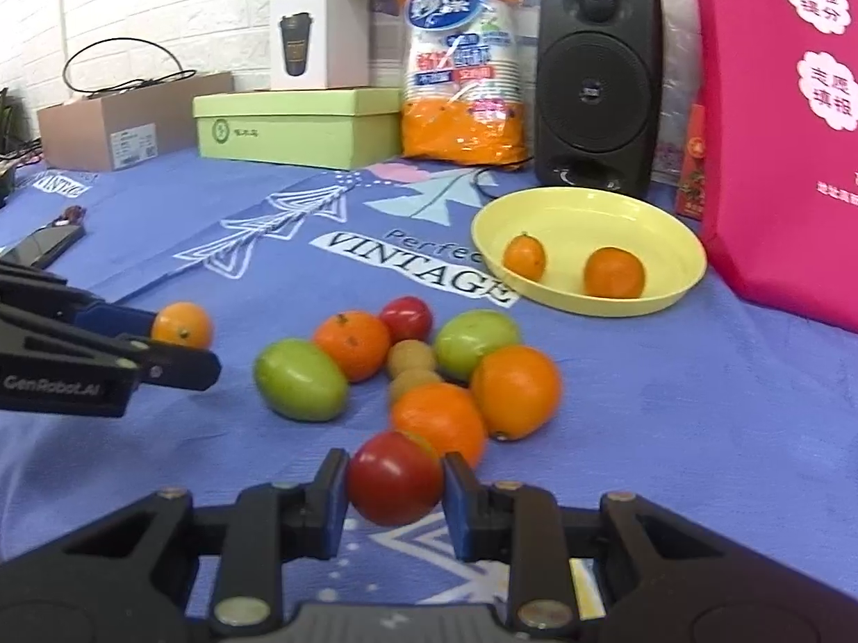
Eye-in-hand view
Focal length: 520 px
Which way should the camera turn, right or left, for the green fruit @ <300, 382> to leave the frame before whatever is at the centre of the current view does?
right

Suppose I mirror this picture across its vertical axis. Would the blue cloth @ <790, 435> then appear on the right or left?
left

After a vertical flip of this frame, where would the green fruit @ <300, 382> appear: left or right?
left

